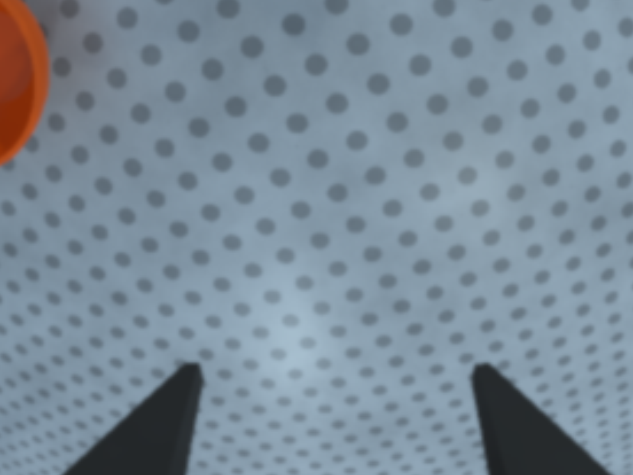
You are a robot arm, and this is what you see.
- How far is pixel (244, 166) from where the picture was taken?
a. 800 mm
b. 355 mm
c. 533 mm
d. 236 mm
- d.
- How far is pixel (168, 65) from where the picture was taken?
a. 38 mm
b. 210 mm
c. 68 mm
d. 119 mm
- b.
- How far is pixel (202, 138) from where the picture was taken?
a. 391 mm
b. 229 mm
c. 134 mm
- b.
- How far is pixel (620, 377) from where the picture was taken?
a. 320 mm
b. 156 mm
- a.
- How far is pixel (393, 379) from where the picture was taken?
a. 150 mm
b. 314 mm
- b.
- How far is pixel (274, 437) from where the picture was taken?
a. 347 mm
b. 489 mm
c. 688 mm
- a.
